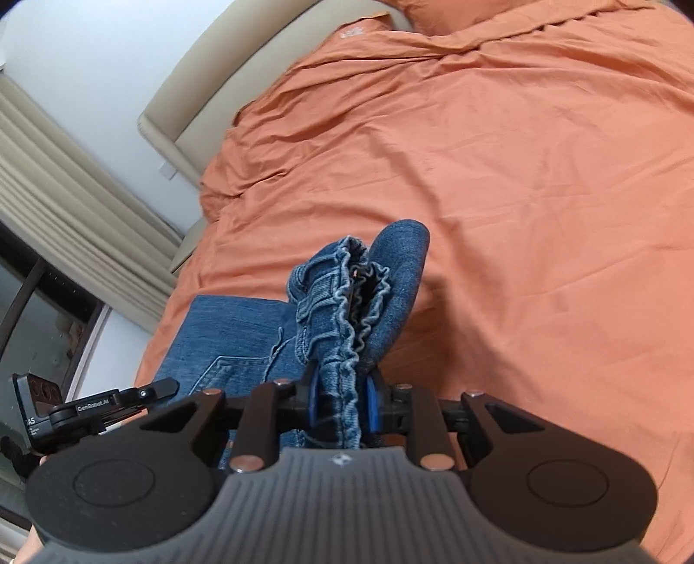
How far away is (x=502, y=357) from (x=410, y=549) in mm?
217

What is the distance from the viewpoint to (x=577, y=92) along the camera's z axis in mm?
295

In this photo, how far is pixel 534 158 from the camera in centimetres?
30.4

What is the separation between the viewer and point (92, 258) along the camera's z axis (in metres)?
1.20

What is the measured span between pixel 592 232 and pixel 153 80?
5.400 ft

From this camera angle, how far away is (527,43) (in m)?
0.41

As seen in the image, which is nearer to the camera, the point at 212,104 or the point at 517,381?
the point at 517,381

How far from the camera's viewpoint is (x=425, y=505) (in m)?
0.04

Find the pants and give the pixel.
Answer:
(234,334)

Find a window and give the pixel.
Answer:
(39, 329)

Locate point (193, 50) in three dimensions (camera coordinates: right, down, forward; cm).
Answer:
(-59.4, -95.8, 91.1)

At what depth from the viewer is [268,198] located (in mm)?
755

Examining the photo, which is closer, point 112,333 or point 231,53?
point 231,53

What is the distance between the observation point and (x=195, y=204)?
165.6 cm

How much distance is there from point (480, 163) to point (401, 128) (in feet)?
0.77

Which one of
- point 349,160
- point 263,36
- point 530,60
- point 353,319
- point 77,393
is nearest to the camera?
point 353,319

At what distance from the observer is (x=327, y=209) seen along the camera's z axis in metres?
0.55

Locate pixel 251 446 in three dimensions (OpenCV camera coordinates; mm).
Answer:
(-20, 33, 62)

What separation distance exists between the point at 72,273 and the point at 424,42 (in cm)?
164.6
